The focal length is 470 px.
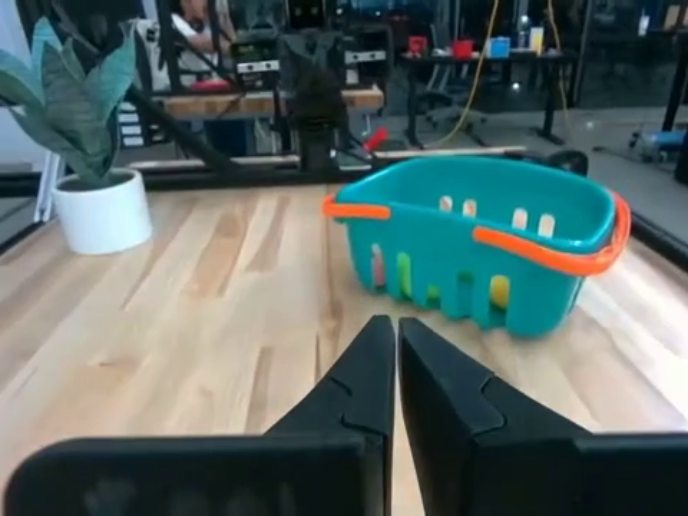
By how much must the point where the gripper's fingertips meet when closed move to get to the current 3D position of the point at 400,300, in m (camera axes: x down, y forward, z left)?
(0.019, 0.310, -0.036)

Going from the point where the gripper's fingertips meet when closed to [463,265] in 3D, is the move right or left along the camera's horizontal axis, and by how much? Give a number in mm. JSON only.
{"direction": "right", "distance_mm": 76}

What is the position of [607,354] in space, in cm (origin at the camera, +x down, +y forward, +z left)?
(7.3, 34.0, -19.8)

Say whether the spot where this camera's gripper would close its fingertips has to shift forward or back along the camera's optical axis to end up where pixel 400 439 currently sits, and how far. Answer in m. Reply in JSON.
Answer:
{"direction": "forward", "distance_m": 0.171}

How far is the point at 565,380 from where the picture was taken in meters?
0.317

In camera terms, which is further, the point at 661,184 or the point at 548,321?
the point at 661,184

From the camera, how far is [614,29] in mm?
3963

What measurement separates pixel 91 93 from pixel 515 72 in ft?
14.613

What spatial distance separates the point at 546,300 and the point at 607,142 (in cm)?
413.6

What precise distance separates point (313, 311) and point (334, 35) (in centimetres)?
31.0

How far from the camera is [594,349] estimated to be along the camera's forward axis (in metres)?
0.346

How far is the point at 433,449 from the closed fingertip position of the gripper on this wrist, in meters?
0.032

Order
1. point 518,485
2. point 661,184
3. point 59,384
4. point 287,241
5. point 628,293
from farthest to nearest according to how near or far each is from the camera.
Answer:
point 661,184
point 287,241
point 628,293
point 59,384
point 518,485

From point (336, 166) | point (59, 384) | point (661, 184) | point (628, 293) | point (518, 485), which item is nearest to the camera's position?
point (518, 485)

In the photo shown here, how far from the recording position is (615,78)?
166.98 inches

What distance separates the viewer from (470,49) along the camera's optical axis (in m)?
3.399

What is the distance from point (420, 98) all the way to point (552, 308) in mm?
3860

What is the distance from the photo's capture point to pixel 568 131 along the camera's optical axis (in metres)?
4.051

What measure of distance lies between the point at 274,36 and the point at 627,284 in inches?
17.78

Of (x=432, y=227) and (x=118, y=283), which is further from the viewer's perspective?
(x=118, y=283)

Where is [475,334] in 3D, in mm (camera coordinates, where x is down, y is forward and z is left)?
(61, 369, -105)

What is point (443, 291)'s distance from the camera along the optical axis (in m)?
0.380

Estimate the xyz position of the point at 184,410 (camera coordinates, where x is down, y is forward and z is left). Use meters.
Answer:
(0.100, 0.309, 0.104)

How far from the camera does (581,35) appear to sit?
390.1 cm

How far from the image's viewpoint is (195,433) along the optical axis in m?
0.290

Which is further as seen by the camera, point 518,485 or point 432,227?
point 432,227

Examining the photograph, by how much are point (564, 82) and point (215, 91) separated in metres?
3.516
